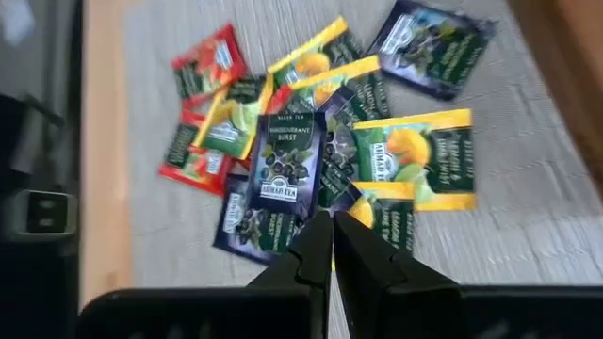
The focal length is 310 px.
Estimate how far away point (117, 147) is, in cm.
31.7
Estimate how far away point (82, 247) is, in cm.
30.5
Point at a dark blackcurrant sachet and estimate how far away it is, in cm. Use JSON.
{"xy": [292, 133], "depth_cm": 23.8}
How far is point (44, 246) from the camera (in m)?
0.302
